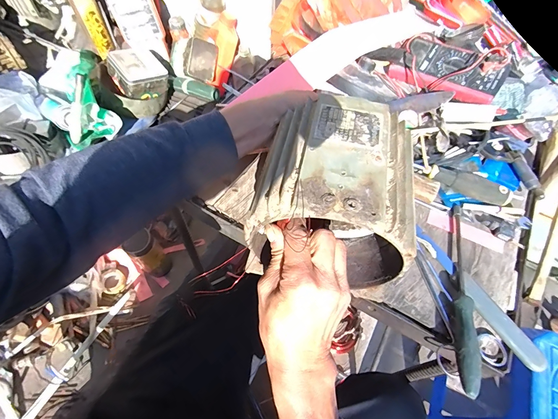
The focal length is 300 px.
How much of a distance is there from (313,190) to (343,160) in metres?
0.04

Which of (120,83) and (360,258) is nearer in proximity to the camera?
(360,258)

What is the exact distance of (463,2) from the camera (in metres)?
2.07

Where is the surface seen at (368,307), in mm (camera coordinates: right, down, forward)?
(115, 125, 386)

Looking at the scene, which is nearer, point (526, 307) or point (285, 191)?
point (285, 191)

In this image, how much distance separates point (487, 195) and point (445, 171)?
0.211 feet

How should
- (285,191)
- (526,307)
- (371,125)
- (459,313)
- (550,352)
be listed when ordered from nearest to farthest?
(285,191)
(371,125)
(459,313)
(550,352)
(526,307)

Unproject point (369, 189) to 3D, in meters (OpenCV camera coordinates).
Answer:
(0.076, -0.017, 0.254)

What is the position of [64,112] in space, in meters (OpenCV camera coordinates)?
(-0.543, -0.245, 0.766)

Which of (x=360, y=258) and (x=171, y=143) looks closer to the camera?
(x=171, y=143)

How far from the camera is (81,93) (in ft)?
2.33

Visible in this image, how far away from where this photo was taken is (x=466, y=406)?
1028mm

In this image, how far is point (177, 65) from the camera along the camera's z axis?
89.6 cm

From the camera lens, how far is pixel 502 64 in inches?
19.94

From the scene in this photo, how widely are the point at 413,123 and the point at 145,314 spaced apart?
74.4cm

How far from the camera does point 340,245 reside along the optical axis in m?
0.29

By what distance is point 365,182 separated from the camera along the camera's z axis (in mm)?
258

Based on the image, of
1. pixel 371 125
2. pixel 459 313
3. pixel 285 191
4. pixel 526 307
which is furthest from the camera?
pixel 526 307

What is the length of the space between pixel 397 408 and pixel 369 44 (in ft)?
2.01

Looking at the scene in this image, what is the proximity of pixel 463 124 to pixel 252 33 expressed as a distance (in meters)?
0.87

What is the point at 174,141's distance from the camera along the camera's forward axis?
0.32 meters

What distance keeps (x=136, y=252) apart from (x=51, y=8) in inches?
35.48

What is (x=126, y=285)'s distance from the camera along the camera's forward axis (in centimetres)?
79.2
